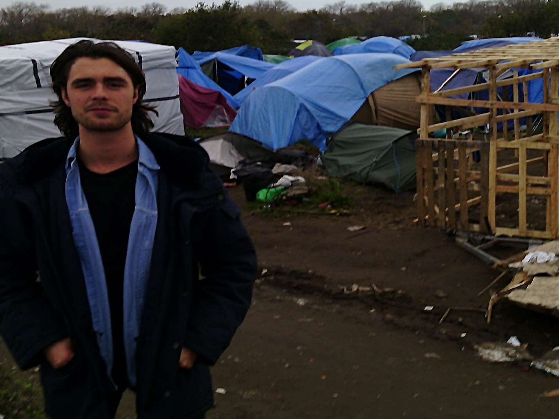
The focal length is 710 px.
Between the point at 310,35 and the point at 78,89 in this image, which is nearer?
the point at 78,89

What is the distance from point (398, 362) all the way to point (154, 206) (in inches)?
132

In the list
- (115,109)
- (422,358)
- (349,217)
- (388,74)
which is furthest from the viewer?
(388,74)

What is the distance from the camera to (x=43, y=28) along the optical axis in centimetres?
5369

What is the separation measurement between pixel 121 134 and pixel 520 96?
15909 millimetres

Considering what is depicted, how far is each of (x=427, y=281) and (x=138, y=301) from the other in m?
5.10

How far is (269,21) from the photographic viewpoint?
61028mm

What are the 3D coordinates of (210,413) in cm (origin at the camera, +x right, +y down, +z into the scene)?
(-41, 122, 423)

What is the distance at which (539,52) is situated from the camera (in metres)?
8.61

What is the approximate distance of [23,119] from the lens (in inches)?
483

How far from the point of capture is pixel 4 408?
3.96 m

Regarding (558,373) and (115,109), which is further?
(558,373)

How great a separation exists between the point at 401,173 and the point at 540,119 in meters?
5.97

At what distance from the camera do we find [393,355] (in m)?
5.36

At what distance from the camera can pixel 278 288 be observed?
7186 mm

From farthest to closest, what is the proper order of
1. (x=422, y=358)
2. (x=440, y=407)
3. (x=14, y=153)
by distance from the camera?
(x=14, y=153) → (x=422, y=358) → (x=440, y=407)

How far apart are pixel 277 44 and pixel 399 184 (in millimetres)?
34011

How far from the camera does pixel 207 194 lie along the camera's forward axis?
235 cm

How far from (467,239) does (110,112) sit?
6261 mm

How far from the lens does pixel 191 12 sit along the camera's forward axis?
30.8 meters

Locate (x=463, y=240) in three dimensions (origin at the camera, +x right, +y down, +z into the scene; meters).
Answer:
(2.04, 0.35, 7.94)

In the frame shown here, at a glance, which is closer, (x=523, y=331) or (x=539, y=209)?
(x=523, y=331)

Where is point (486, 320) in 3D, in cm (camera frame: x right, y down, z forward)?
(172, 93, 596)
